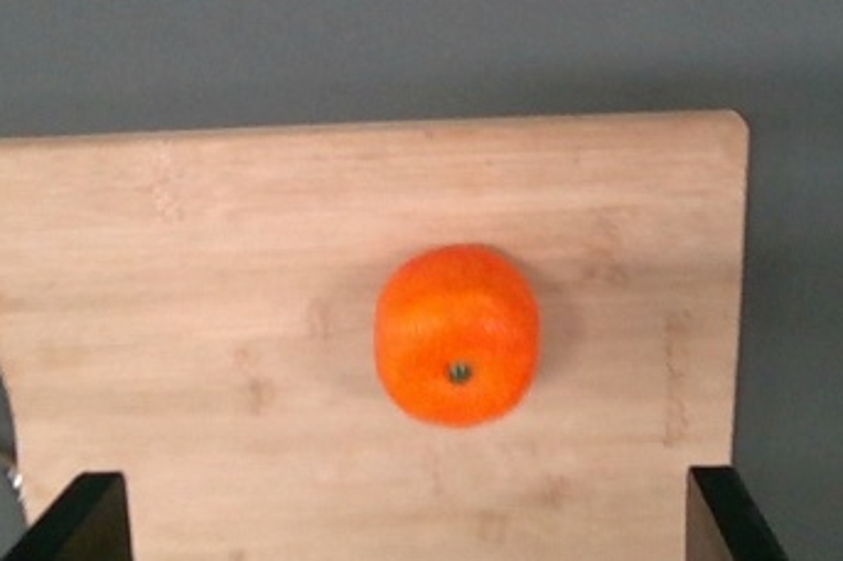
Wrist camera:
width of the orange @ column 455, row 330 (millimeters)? 62 millimeters, roughly.
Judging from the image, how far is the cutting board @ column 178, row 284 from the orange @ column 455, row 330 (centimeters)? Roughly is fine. It's about 13 centimeters.
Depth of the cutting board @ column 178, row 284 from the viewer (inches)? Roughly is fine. Depth: 16 inches.
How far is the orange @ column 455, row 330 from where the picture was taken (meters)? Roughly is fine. Depth: 0.35 meters.
